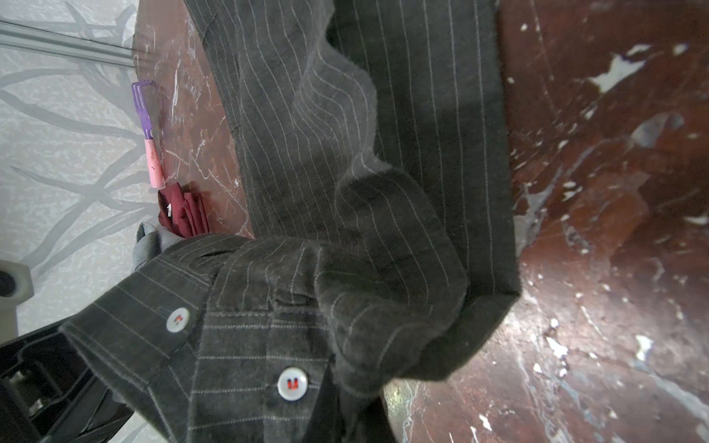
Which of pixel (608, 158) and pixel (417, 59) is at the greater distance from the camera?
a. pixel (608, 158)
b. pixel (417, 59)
b
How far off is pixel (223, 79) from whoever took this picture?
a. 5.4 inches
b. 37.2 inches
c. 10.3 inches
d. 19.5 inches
c
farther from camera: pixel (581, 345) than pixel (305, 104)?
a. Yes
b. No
b
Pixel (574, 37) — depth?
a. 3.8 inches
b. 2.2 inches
a
